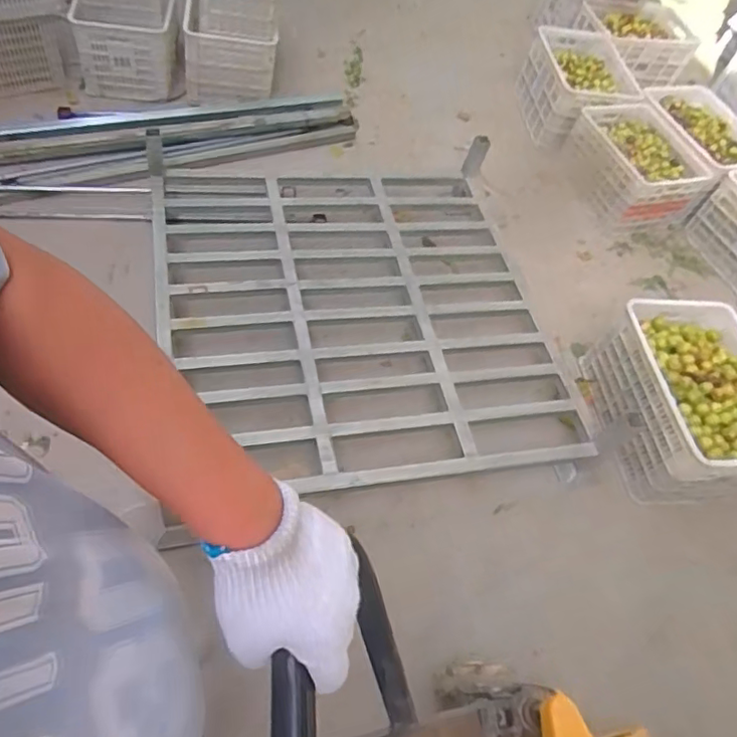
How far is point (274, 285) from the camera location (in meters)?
1.72

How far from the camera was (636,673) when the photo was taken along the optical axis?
150.7 cm

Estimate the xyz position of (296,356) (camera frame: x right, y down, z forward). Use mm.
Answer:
(-207, -36, 1620)

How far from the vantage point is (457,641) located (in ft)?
4.68

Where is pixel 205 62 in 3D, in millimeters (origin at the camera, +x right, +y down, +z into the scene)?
(-614, -1150, 2095)

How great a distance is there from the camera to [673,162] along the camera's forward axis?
247.0cm

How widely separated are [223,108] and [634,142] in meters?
1.76

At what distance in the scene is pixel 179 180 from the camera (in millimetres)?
1880

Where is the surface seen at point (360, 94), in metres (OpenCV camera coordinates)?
(-0.041, -1.231, 2.550)

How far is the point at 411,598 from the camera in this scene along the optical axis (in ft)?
4.69

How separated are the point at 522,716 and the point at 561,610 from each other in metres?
0.47

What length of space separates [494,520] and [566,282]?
3.371 ft

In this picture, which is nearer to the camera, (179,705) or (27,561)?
(27,561)

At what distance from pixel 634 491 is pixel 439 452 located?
0.62 m

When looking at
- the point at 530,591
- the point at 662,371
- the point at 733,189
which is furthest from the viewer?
the point at 733,189

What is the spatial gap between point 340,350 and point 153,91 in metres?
1.35

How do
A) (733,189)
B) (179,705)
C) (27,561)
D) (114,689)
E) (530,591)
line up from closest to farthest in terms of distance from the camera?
(27,561)
(114,689)
(179,705)
(530,591)
(733,189)

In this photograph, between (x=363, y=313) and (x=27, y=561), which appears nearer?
(x=27, y=561)

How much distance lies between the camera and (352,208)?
202.1cm

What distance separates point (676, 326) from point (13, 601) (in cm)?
198.2

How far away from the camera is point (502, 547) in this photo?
5.280 ft

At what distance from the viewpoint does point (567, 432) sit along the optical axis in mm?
1766

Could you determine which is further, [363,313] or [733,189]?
[733,189]
